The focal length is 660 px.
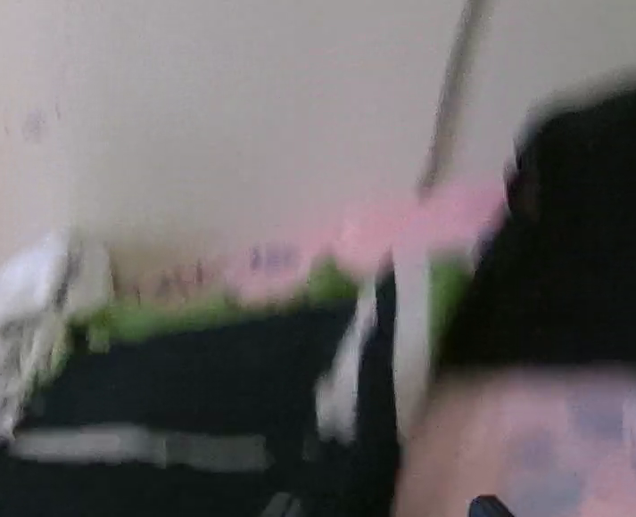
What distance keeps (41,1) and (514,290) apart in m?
0.543

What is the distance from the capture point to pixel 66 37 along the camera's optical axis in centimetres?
60.7

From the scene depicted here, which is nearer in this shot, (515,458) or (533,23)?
(515,458)

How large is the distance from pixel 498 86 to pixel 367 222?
0.174m

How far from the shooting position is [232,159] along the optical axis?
62.2 centimetres

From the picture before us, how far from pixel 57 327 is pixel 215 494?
1.141 feet

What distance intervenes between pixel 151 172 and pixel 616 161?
1.525ft

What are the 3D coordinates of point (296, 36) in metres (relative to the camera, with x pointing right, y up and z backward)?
(-0.021, 0.195, -0.557)

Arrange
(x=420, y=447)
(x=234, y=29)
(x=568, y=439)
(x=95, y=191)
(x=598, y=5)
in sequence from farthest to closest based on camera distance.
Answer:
(x=95, y=191) → (x=234, y=29) → (x=598, y=5) → (x=420, y=447) → (x=568, y=439)

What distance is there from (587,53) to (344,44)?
8.06 inches

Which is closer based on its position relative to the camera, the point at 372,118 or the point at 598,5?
the point at 598,5

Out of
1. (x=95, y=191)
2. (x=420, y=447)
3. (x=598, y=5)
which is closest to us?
(x=420, y=447)

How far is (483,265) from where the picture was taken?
35.8cm

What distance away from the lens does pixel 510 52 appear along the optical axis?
516 millimetres

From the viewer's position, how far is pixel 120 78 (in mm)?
613

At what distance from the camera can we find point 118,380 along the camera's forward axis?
1.383 feet

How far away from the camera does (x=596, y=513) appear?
0.227 m

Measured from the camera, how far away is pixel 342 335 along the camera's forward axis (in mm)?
359

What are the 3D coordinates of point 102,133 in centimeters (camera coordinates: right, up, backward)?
(-22.1, 13.2, -64.3)

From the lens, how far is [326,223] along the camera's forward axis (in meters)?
0.626

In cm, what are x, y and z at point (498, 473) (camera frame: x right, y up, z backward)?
(7.9, -9.4, -27.2)

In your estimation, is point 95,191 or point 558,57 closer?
point 558,57

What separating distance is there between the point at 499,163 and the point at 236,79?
247mm
